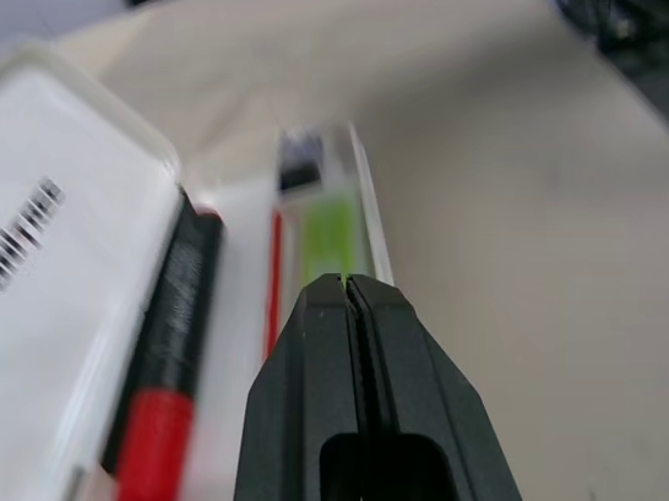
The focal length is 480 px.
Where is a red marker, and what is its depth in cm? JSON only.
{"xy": [152, 458], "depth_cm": 13.2}
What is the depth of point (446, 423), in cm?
6.1
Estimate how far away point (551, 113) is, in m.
0.217
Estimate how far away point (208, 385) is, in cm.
16.6
